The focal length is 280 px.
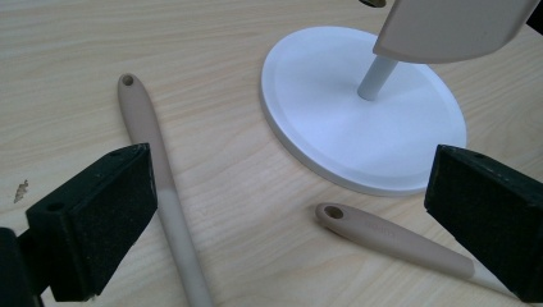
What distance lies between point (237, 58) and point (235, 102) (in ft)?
0.199

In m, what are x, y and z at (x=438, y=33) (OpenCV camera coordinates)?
(0.100, -0.072, 0.165)

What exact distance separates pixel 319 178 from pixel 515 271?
163 mm

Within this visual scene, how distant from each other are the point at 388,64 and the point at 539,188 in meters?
0.195

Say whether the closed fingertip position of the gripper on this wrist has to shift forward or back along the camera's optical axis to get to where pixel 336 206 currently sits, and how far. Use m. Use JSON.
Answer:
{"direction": "forward", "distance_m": 0.087}

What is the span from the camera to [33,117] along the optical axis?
0.209 meters

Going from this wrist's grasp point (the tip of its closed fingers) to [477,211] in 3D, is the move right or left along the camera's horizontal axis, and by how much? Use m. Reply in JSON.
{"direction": "right", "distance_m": 0.046}

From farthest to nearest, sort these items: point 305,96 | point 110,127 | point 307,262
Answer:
point 305,96 → point 110,127 → point 307,262

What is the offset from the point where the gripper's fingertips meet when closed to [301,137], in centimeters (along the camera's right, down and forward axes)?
(1.6, -1.6, 12.2)

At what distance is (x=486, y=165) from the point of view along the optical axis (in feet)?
0.249

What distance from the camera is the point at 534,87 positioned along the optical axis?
1.176 ft

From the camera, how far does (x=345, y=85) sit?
0.277m

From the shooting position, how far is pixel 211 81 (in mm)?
261

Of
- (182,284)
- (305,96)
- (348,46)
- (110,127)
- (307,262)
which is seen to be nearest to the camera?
(182,284)

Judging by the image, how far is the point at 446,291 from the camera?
0.197m

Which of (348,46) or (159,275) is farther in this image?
(348,46)

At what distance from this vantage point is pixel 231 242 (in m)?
0.188

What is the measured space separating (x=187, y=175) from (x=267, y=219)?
6.7 centimetres

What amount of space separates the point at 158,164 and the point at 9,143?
0.108m

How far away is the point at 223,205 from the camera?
0.658 ft

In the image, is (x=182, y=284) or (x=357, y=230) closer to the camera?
(x=182, y=284)

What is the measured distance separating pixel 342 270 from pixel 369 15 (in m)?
0.338

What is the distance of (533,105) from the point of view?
33.7cm

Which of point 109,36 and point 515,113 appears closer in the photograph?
point 109,36

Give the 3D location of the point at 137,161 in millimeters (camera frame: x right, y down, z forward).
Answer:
(-39, 2, 82)

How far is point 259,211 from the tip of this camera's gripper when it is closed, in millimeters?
101

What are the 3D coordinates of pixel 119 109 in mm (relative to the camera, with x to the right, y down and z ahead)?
(-124, -36, 226)
